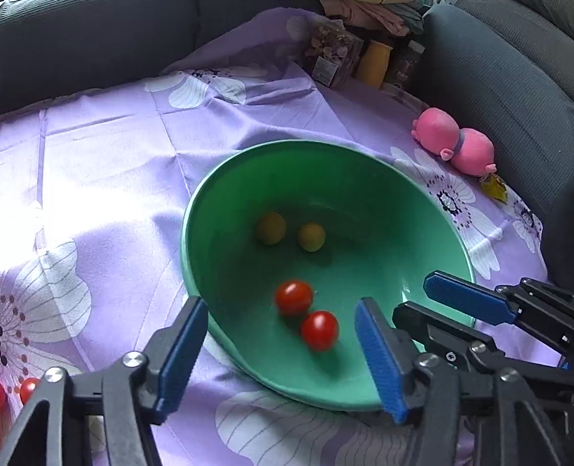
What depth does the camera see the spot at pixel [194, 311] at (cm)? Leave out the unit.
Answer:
10.3
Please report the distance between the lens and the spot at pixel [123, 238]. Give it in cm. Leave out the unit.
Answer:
19.1
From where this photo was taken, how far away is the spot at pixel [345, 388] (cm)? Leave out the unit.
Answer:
18.0
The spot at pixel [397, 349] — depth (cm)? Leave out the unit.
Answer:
8.3
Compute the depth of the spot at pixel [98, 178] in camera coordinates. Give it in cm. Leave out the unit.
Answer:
25.1
